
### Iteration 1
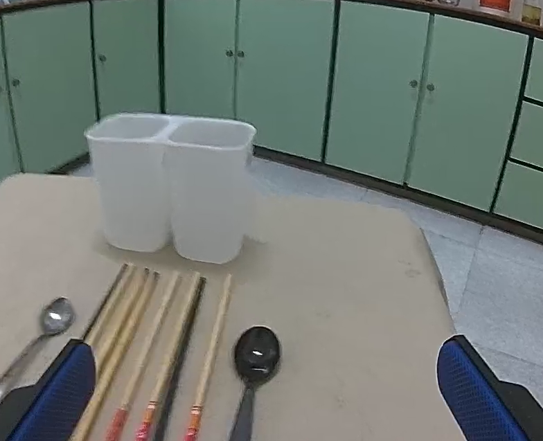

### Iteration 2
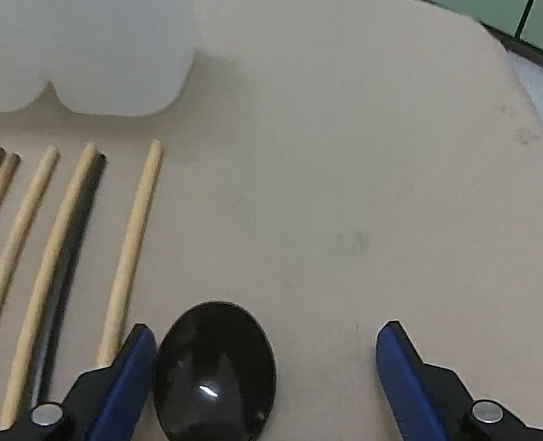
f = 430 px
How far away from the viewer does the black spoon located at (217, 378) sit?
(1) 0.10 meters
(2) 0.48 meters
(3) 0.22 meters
1
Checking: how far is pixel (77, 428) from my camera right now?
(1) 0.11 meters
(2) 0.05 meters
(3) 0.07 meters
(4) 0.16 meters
3
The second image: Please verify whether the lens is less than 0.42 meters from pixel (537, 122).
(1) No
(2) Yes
2
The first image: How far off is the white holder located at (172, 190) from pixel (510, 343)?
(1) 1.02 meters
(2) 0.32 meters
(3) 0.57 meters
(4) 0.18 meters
1
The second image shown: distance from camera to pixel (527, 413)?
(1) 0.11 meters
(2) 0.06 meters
1
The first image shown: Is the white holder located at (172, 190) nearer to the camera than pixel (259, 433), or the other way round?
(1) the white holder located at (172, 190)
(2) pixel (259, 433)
2
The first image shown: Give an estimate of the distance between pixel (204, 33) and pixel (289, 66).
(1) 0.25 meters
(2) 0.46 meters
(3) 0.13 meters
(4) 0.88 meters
2
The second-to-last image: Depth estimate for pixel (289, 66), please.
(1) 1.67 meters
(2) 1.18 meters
1
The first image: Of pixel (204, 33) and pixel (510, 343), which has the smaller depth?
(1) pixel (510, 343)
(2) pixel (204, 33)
1
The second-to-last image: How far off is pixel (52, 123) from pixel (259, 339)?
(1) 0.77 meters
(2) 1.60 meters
2
